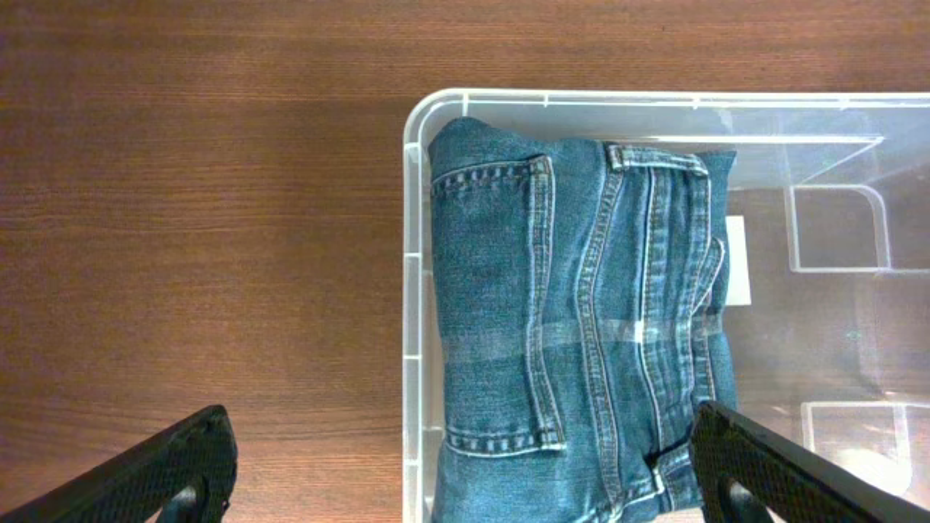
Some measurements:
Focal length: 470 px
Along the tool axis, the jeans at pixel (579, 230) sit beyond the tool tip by 169 millimeters.
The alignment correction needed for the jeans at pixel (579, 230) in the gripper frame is 61 millimeters right and 25 millimeters down.
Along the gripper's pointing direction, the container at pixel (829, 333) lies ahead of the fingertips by 247 millimeters.
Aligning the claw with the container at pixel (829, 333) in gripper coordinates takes 294 millimeters right and 147 millimeters down.
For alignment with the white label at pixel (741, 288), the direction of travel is right.
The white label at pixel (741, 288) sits 380 millimeters from the camera.
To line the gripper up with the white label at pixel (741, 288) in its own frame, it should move 222 millimeters right and 113 millimeters down.
